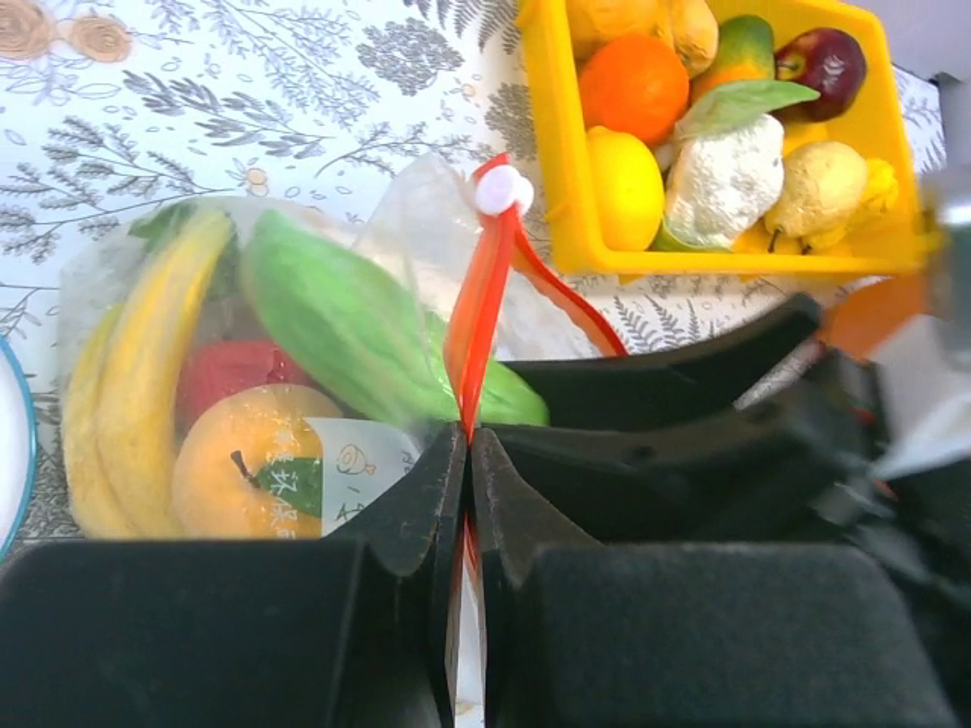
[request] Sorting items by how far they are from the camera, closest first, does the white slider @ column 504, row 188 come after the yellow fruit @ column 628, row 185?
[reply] No
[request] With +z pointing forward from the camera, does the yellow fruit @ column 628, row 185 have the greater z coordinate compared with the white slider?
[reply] Yes
